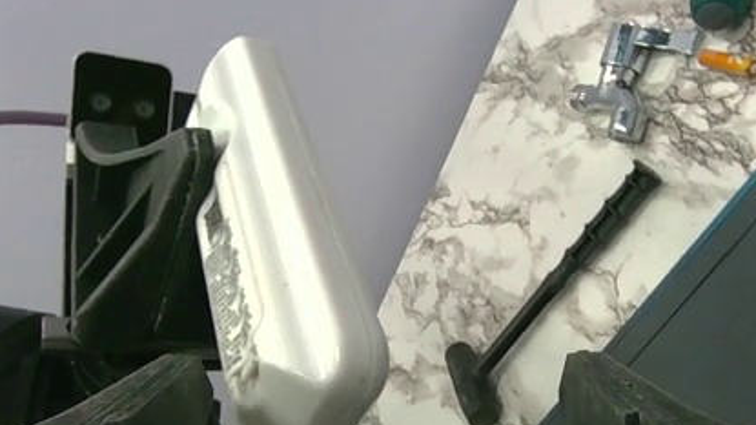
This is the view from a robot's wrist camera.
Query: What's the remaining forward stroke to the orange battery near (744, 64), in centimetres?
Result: 26.6 cm
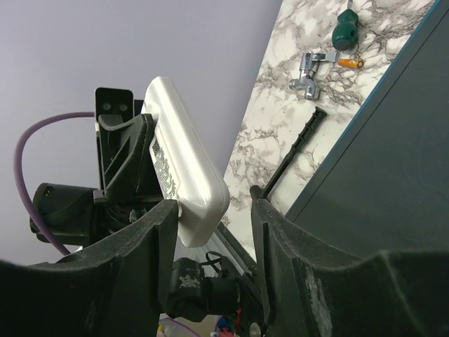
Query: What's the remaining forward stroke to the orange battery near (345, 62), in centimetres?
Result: 29.2 cm
